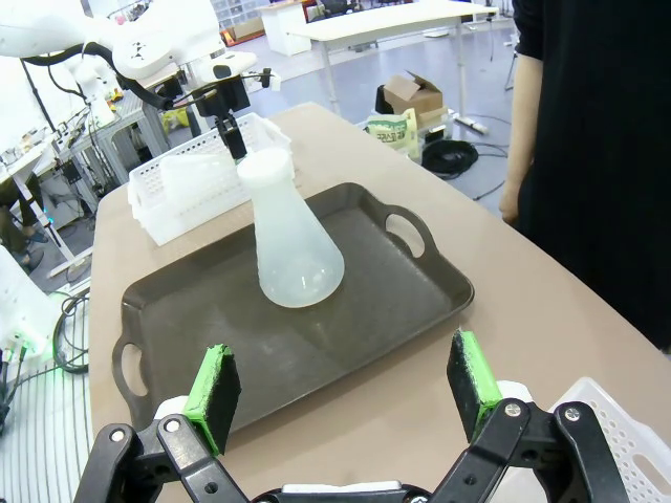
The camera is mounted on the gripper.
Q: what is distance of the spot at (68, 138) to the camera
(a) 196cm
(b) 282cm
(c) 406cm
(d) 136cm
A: a
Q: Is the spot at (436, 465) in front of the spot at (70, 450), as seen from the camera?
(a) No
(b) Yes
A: b
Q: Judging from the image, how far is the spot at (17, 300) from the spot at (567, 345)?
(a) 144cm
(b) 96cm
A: b
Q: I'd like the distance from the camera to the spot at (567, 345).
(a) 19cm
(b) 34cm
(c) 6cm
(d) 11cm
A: b
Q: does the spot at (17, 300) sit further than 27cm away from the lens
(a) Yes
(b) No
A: a
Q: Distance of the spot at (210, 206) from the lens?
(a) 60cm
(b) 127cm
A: a
